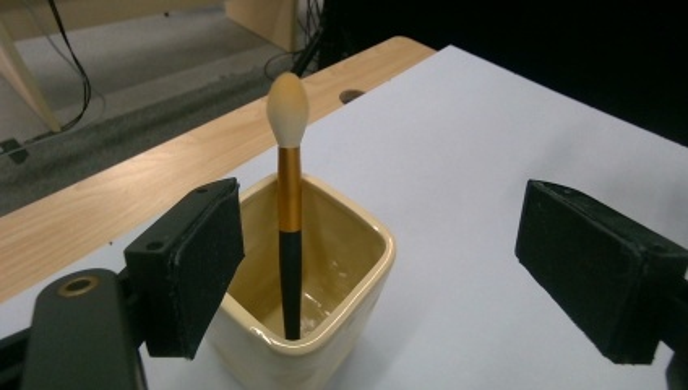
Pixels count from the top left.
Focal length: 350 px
<question>Is it the case that pixel (679, 182) is closer to the camera than the cream cup at (357, 268)? Write 1 for yes and 0 for no.</question>
<answer>0</answer>
<question>Is the makeup brush at (289, 236) farther from the camera than pixel (23, 327), or is it the other way around?</question>
<answer>pixel (23, 327)</answer>
<question>Need to know if pixel (260, 145) is further from the camera than pixel (247, 361). Write 1 for yes and 0 for no.</question>
<answer>1</answer>
<question>How far is it from the makeup brush at (289, 236) over to the cream cup at (357, 268)?</question>
<answer>4.6 centimetres</answer>
<question>Is pixel (59, 116) nearer to the camera than pixel (262, 59), or the other way round?</question>
<answer>pixel (59, 116)</answer>
<question>Checking: how far is pixel (406, 125) from my camera right now?</question>
<answer>44.1 centimetres</answer>
<question>How far from pixel (23, 327) is pixel (260, 145)?</question>
<answer>25.8 centimetres</answer>
